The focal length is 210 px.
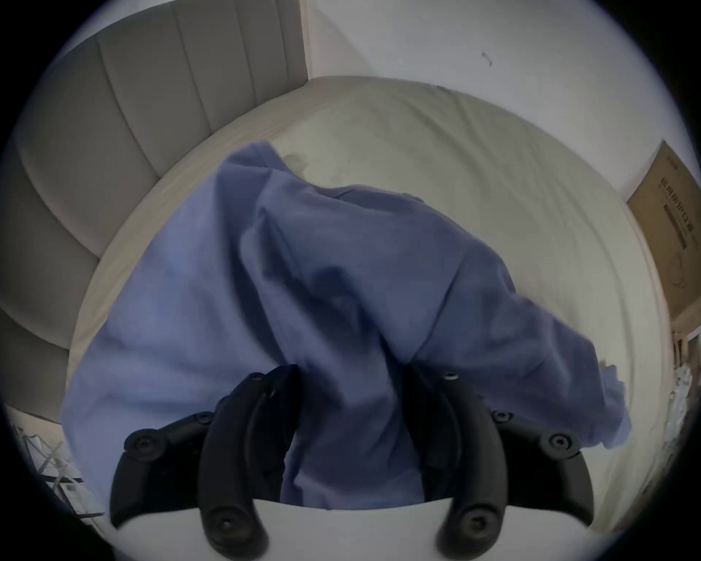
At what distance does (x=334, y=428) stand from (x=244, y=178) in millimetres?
180

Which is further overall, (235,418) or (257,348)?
(257,348)

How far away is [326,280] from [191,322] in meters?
0.104

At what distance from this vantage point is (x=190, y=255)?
127mm

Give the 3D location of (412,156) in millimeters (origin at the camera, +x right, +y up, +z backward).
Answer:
(63, 128, -183)

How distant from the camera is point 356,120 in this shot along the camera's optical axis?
228mm

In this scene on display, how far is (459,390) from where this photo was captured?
70 millimetres

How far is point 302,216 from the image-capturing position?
4.67 inches

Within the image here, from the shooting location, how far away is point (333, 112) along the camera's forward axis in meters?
0.247

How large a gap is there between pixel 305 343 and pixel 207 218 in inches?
4.58

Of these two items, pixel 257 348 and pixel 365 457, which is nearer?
pixel 365 457

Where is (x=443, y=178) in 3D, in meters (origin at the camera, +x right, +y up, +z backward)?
(0.087, 0.096, -0.167)

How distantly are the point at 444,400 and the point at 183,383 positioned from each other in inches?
6.46

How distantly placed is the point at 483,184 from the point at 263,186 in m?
0.201

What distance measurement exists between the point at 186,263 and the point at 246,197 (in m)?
0.069

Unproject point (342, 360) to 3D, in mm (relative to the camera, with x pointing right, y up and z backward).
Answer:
(-4, -41, -102)

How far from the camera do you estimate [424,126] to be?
0.733 feet

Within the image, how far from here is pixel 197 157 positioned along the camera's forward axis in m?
0.218

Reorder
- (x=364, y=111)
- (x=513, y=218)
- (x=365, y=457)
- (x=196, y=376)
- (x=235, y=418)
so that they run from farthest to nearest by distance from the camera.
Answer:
(x=364, y=111), (x=513, y=218), (x=196, y=376), (x=365, y=457), (x=235, y=418)

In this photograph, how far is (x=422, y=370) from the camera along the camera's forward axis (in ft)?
0.307

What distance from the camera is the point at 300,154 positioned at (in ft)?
0.619

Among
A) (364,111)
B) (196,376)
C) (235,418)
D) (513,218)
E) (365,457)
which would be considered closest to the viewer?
(235,418)

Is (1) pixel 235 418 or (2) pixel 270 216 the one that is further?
(2) pixel 270 216
